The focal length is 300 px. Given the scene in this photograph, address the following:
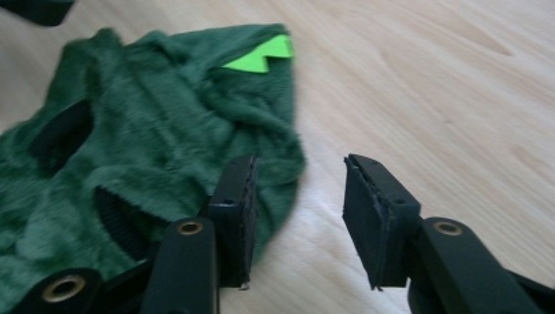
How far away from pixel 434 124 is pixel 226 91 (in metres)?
0.119

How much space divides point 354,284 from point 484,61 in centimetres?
15.6

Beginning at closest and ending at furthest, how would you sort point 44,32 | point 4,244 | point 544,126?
point 4,244, point 544,126, point 44,32

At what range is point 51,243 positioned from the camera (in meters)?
0.121

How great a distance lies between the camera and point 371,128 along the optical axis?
172 millimetres

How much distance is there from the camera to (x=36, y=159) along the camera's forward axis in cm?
16.1

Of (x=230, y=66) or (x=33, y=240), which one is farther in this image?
(x=230, y=66)

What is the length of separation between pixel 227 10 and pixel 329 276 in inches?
7.36

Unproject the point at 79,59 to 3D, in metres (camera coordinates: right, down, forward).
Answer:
(-0.112, -0.055, 0.168)

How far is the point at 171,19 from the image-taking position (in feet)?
0.703

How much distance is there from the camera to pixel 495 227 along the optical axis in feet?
0.481

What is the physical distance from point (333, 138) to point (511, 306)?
5.11 inches

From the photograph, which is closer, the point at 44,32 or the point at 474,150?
the point at 474,150

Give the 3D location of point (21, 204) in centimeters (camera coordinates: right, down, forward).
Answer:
(-13.4, 2.5, 15.5)

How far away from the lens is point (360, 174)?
0.273ft

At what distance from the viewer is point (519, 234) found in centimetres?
14.5

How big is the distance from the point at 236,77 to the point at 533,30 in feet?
0.625

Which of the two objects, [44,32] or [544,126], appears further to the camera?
[44,32]

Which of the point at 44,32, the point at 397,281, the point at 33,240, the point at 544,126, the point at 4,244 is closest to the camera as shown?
the point at 397,281

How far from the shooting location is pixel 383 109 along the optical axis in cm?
17.6

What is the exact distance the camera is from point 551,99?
6.73 inches

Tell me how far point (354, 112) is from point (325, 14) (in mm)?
78

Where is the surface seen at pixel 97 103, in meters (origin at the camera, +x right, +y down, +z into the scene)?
(-0.096, -0.028, 0.159)
